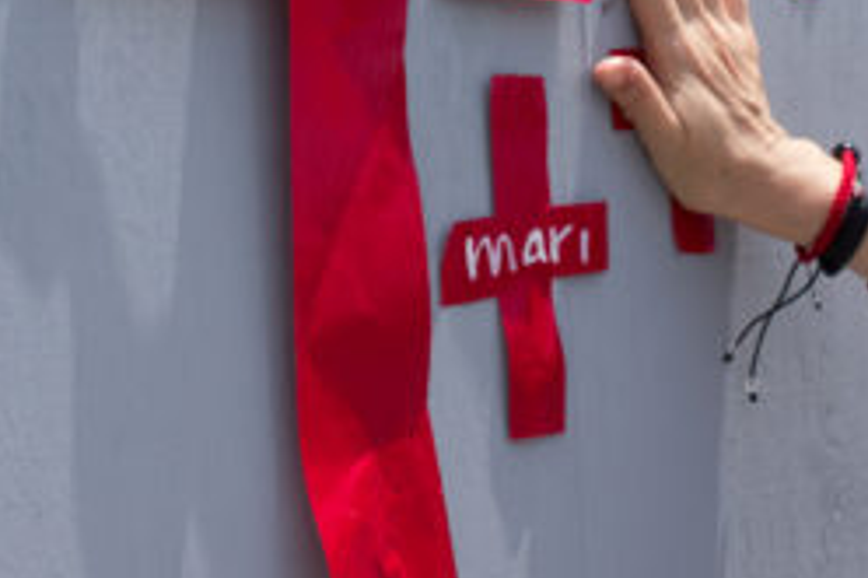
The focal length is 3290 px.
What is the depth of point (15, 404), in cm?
121.6
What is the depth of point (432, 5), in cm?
138.6
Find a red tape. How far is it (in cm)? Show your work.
Location: (526, 257)
Edge pixels: (516, 78), (533, 436)
Span in the image = √((533 − 516)² + (436 − 78)²) = 358 px
Real span ≈ 15.4 cm
Depth = focal length × real span / span in the image = 3290 × 15.4 / 358 = 141.5 cm
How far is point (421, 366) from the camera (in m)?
1.35
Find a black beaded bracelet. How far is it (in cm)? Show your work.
Location: (852, 218)
Edge pixels: (831, 274), (855, 148)
Span in the image = √((855 − 831)² + (274 − 148)²) = 128 px
Real span ≈ 5.7 cm
Depth = focal length × real span / span in the image = 3290 × 5.7 / 128 = 146.5 cm
